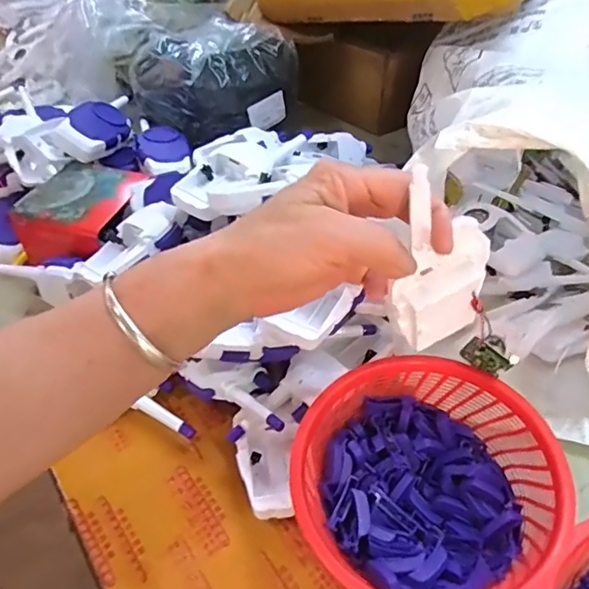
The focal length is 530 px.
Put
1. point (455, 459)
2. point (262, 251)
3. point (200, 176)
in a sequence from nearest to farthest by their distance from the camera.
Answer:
point (262, 251) → point (455, 459) → point (200, 176)

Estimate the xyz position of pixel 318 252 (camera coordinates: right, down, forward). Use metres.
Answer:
(0.012, -0.021, 0.260)

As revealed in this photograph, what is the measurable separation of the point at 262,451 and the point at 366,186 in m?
0.25

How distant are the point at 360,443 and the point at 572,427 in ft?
0.64

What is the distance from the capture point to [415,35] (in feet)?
2.43

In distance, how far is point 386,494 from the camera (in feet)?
1.35

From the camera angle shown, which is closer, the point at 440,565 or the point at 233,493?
the point at 440,565

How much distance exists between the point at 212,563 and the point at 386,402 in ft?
0.60

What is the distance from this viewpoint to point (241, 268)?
275 millimetres

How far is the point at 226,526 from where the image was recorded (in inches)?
16.63

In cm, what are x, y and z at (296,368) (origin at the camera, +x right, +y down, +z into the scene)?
(0.1, 6.4, 46.1)

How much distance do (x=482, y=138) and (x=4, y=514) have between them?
114.0 centimetres

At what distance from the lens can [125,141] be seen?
707mm

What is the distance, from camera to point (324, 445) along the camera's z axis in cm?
41.9

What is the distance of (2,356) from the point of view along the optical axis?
0.28m

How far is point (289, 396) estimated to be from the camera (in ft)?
1.49

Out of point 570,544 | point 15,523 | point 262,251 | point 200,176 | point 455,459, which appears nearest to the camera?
point 262,251

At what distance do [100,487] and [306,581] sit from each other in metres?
0.18

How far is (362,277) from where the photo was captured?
0.34 m

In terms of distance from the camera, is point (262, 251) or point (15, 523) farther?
point (15, 523)

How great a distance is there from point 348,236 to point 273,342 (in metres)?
0.20

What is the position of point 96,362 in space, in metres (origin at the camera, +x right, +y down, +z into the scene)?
(-0.103, 0.035, 0.277)

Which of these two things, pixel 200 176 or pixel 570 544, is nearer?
pixel 570 544
